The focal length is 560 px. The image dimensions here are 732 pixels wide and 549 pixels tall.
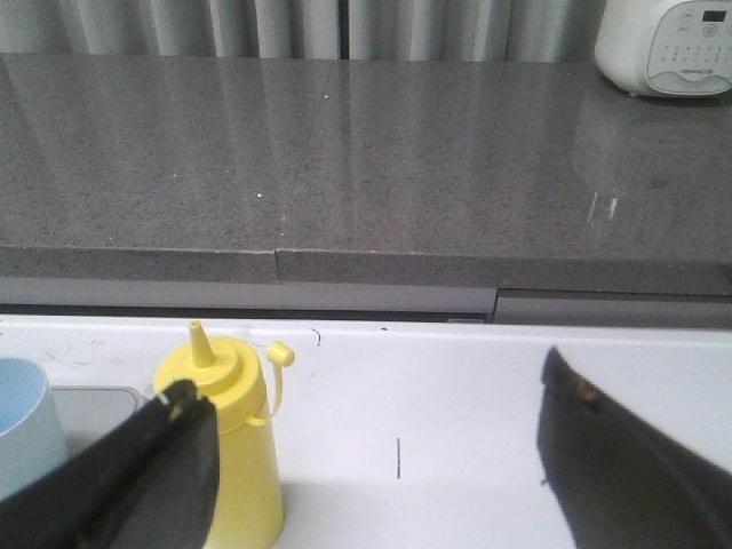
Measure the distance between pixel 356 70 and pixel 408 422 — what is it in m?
0.71

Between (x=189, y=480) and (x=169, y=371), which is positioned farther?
(x=169, y=371)

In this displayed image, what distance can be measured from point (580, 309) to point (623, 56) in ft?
1.56

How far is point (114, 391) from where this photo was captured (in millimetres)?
480

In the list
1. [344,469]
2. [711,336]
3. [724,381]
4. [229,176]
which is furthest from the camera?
[229,176]

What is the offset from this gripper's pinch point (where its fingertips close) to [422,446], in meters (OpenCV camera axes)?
(0.048, 0.124, 0.360)

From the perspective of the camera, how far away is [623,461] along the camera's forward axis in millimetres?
81

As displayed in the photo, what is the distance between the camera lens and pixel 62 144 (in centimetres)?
74.9

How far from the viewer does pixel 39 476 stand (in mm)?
375

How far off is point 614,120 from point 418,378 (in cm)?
51.8

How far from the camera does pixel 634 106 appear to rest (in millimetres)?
859

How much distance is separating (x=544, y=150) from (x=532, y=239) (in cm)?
22.0

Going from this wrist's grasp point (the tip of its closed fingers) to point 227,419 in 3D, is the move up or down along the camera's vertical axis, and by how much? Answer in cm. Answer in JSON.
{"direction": "down", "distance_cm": 5.5}

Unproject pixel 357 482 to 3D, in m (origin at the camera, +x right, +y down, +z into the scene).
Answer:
(-0.004, 0.175, 0.450)

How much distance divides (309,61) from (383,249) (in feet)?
2.07

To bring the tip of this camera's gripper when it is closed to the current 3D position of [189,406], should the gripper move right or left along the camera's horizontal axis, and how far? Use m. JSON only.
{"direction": "left", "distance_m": 0.034}

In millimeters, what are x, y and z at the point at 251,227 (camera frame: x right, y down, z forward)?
(-116, -36, 586)

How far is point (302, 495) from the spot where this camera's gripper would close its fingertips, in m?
0.36

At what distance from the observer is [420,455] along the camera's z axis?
0.47m

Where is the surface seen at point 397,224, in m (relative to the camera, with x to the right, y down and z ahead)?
(0.037, -0.038, 0.589)

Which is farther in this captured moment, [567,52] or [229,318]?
[567,52]

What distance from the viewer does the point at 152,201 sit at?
2.062 feet

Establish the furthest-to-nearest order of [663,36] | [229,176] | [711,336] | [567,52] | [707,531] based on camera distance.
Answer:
1. [567,52]
2. [663,36]
3. [229,176]
4. [711,336]
5. [707,531]

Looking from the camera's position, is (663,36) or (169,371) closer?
(169,371)

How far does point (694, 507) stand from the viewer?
0.07 metres

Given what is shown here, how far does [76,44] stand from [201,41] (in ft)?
0.86

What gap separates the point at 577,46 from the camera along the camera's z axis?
1.07 m
